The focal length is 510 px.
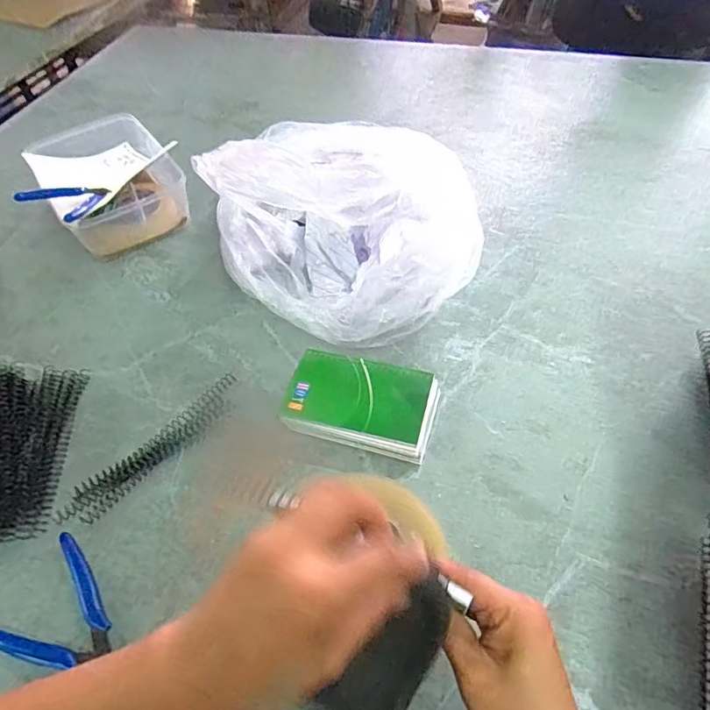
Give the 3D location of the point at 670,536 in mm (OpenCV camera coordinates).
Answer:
(253, 145, 407)

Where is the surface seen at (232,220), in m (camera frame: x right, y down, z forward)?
(-0.143, -0.157, 0.593)

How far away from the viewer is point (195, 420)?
1.637ft

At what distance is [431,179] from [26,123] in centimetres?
80.0

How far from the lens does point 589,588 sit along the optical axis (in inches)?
15.27

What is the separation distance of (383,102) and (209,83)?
0.400 metres

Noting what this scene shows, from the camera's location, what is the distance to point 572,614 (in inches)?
14.86

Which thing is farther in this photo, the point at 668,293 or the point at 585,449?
the point at 668,293

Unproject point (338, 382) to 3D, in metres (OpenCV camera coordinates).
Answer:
(-0.015, 0.026, 0.484)

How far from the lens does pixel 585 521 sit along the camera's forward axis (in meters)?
0.417

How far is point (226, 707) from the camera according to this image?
8.14 inches

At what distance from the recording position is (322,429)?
45.2 cm

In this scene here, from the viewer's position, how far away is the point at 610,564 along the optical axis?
0.396 metres

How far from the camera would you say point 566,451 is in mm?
458

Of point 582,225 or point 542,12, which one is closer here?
point 582,225

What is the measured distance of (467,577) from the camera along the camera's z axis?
0.923 feet

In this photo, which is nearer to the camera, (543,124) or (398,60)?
(543,124)

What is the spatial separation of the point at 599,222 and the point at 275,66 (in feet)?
2.465

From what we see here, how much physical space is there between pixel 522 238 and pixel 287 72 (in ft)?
2.228

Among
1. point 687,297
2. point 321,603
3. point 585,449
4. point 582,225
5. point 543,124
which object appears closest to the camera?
point 321,603

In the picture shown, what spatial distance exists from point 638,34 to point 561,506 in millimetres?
1611

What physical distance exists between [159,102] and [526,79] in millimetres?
721

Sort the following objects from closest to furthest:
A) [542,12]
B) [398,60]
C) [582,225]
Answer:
[582,225] < [398,60] < [542,12]
